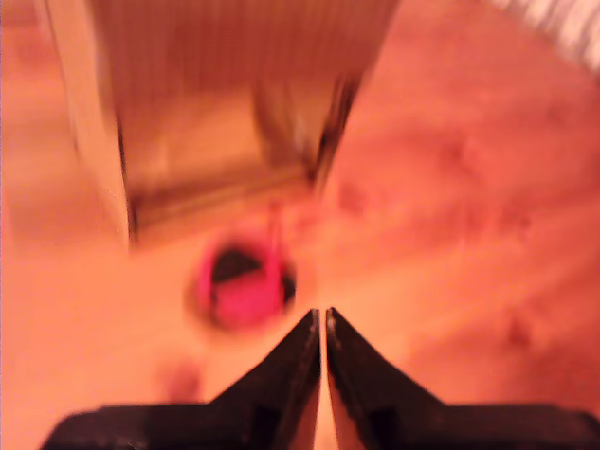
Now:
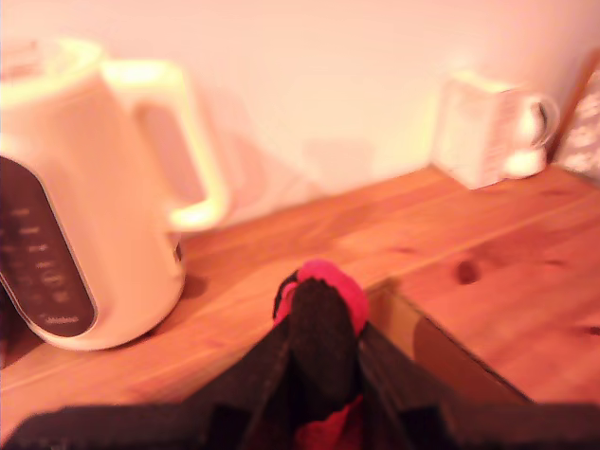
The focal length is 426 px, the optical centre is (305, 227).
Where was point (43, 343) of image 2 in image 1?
out of view
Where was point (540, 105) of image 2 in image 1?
out of view
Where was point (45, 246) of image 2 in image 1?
out of view
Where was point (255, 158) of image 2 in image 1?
out of view
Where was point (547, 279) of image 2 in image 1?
[450, 40]
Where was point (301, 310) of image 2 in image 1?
on the gripper
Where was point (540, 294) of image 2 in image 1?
[440, 48]
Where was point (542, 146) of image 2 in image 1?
out of view
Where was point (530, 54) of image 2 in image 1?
out of view
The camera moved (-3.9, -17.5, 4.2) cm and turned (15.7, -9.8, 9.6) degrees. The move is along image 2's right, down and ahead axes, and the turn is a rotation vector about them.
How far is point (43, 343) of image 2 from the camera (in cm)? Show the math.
Match in image 1: out of view, so can't triangulate
Depth by eye ≈ 42.8 cm
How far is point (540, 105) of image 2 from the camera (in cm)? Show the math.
Match in image 1: out of view, so can't triangulate
Depth by eye ≈ 61.8 cm
